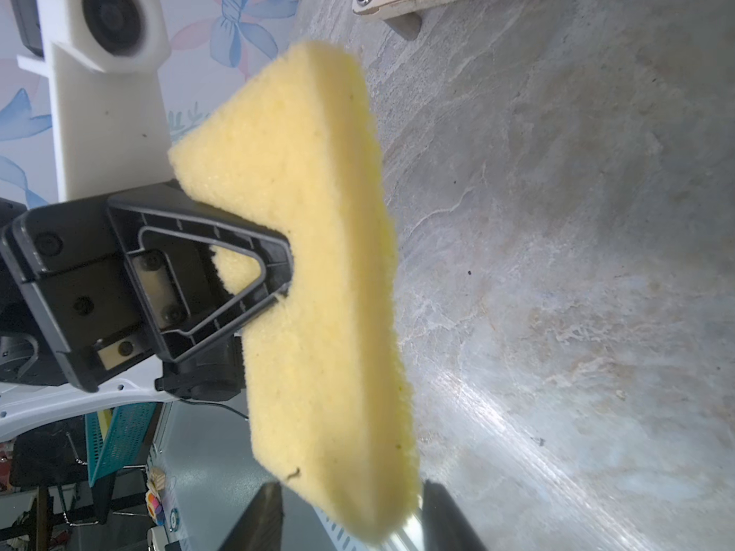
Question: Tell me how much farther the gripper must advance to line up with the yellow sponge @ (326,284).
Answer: 2.7 cm

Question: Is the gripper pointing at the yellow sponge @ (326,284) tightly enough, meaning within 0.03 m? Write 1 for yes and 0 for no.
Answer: 0

